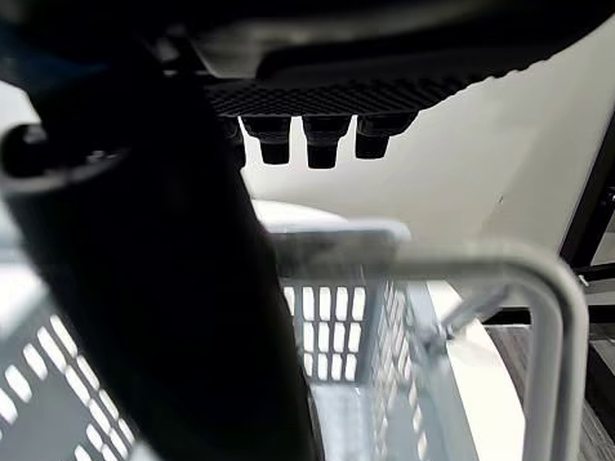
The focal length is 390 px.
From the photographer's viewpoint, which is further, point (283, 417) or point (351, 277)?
point (351, 277)

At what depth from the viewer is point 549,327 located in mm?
118

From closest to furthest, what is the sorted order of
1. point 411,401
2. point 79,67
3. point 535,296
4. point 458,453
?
point 79,67
point 535,296
point 458,453
point 411,401

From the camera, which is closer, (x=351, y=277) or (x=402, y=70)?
(x=402, y=70)

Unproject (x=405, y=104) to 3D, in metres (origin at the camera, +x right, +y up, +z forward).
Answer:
(0.020, 0.025, 0.079)

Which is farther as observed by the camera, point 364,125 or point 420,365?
point 420,365

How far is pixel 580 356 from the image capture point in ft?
0.387

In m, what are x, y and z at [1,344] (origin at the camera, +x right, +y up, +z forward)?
(-0.176, -0.066, 0.219)

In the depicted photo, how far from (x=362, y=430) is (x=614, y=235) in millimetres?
699

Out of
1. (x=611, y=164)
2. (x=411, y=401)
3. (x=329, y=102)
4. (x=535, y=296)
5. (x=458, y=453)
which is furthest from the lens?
(x=611, y=164)

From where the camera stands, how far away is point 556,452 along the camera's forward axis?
0.401 ft

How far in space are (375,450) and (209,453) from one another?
0.296 metres

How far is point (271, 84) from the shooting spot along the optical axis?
0.063 m

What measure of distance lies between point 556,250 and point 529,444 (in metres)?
0.818

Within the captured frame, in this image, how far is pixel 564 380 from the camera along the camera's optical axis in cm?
11.9

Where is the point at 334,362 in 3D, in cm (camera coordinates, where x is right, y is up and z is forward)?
(2.7, -13.2, 38.9)

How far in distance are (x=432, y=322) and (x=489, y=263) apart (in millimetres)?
117

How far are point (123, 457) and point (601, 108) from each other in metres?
0.827

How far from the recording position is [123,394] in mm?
72

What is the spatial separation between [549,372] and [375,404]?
0.264m

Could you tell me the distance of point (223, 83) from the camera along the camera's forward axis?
6.0 centimetres

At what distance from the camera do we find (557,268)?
115mm

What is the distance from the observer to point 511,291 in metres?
0.129
